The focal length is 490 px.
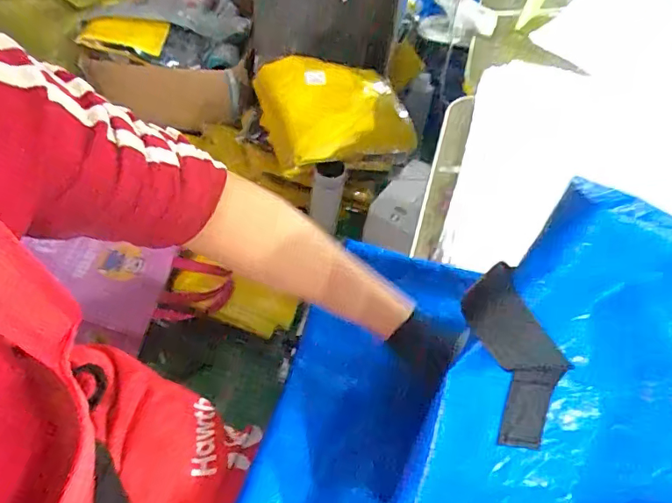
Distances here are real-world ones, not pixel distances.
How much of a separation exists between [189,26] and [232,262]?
39.26 inches

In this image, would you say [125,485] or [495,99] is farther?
[495,99]

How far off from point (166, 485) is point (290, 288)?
8.04 inches

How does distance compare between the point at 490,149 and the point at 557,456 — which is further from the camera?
the point at 490,149

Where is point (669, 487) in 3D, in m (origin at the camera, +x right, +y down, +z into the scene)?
(0.199, 0.141, 0.292)

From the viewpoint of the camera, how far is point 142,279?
91.6cm

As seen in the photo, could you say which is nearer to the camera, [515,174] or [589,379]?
[589,379]

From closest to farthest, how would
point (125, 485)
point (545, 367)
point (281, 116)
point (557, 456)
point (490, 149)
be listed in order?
point (545, 367) → point (557, 456) → point (125, 485) → point (281, 116) → point (490, 149)

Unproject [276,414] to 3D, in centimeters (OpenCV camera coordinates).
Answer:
(-5.1, 14.2, 42.7)

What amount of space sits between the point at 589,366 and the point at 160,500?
1.191ft

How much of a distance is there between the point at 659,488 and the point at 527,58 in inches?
29.19

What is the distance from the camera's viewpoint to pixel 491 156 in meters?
1.112

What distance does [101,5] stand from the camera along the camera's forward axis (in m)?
1.154

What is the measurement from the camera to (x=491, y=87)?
90.5 centimetres

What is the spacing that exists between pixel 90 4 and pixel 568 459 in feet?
4.404

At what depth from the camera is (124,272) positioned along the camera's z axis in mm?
911

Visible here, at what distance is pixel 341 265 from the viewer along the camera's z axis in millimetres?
421

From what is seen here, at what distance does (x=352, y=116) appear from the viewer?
97.6cm

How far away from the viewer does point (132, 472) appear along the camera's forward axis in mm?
430

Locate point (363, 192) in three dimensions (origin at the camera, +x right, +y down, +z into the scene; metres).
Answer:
(0.061, -0.131, 1.090)

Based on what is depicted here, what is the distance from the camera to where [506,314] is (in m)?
0.272

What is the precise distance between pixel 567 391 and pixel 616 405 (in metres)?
0.031

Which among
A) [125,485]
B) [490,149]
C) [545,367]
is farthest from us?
[490,149]
